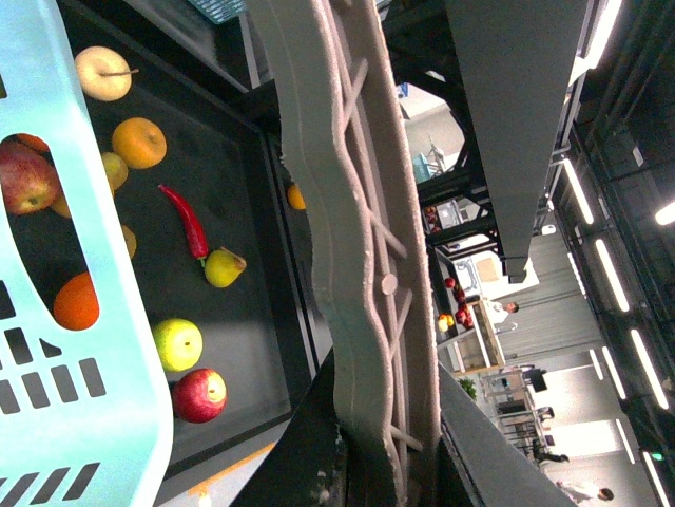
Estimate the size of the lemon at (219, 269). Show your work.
Real size ≈ 6.7 cm
Edges: (209, 282), (233, 254)
Apparent size = √((233 − 209)² + (282 − 254)²) = 37 px
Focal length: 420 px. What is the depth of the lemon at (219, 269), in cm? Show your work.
Depth = focal length × real size / apparent size = 420 × 6.7 / 37 = 76.1 cm
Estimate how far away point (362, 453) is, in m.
0.066
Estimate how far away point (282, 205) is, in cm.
105.4
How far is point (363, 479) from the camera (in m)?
0.068
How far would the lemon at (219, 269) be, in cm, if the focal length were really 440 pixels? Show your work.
Depth = focal length × real size / apparent size = 440 × 6.7 / 37 = 79.7 cm
